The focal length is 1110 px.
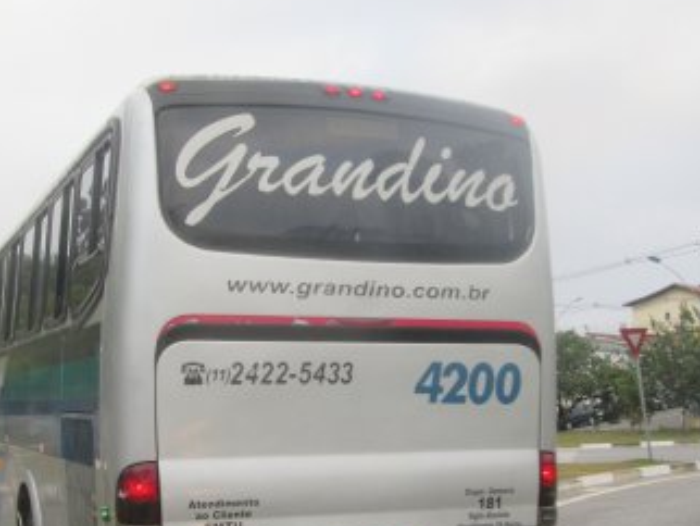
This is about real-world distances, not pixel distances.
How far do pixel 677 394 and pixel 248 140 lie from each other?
4094 cm

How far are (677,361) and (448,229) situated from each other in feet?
129

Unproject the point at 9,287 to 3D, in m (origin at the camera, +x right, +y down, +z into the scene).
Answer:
(-3.05, 0.22, 9.91)

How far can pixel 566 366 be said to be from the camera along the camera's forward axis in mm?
52127

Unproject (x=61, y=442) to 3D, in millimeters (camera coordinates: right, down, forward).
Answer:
(-1817, 1131, 6946)

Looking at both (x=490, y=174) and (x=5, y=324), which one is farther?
(x=5, y=324)

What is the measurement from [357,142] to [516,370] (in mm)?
1554

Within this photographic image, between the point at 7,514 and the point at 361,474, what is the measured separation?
16.2ft

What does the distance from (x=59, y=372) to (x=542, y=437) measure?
3.06 meters

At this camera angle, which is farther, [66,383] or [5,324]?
[5,324]

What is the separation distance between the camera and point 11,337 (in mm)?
9467

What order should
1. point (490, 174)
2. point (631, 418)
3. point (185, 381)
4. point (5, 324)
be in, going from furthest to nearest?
1. point (631, 418)
2. point (5, 324)
3. point (490, 174)
4. point (185, 381)

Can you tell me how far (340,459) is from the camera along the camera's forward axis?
18.9 feet

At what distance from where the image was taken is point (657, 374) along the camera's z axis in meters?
44.1

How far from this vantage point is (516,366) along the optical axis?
247 inches

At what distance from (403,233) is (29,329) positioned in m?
3.72

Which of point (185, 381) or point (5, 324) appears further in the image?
point (5, 324)

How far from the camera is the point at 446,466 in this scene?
5.99 metres

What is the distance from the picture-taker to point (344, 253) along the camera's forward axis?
233 inches

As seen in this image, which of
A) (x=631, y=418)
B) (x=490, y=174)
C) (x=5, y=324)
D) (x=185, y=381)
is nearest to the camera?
(x=185, y=381)

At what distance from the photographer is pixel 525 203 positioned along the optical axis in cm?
651

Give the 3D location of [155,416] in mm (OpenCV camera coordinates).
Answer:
(-956, 753, 5425)

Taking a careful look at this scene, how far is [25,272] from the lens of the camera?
903 centimetres
